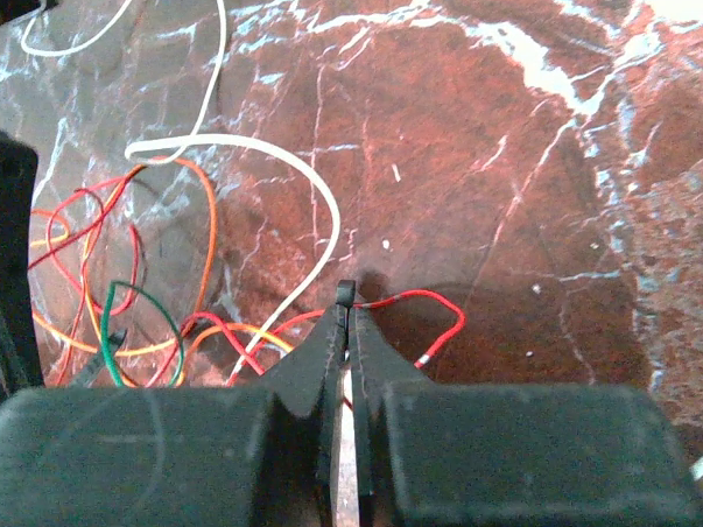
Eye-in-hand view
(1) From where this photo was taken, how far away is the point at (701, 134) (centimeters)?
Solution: about 10.5 centimeters
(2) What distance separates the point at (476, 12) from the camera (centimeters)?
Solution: about 13.7 centimeters
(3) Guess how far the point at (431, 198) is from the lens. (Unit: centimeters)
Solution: about 14.1 centimeters
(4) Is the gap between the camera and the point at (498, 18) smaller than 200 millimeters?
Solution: yes
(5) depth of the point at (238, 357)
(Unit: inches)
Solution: about 7.3 inches
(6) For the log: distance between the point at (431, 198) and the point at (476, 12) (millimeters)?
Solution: about 57 millimeters
